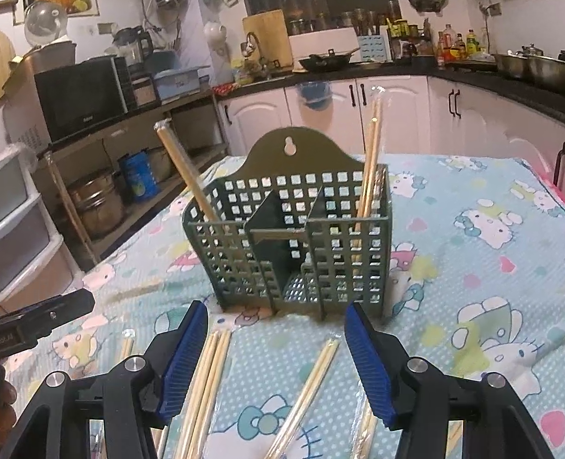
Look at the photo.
Which is farther from the spot the photo was taken from, point (76,251) or point (519,297)?
a: point (519,297)
b: point (76,251)
b
point (199,208) further than 0.2 m from cam
a: No
b: Yes
b
What's the depth of point (183,307) in this frame?
a: 0.17 m
b: 0.30 m
b
Point (136,141) vs point (360,283): is the first one farther from the camera?
a: No
b: Yes
b
Distance of point (172,8) from the lens?
a: 1.44 m
b: 0.42 m
c: 0.23 m
d: 0.78 m
a
